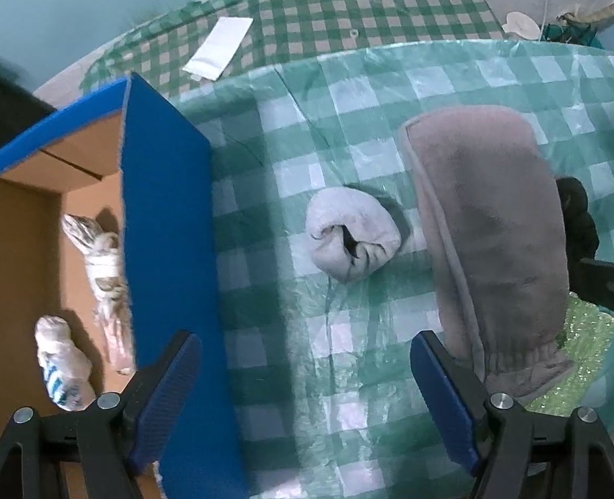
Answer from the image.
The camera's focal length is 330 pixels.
### What's the additional depth of the spot at 272,252 compared with the spot at 133,261?
10.0 cm.

### How far away does the spot at 366,232 sit from the point where this was shot?
19.6 cm.

### Of the spot at 315,437 and the spot at 114,9, which sits deeper in the scene?
The spot at 114,9.

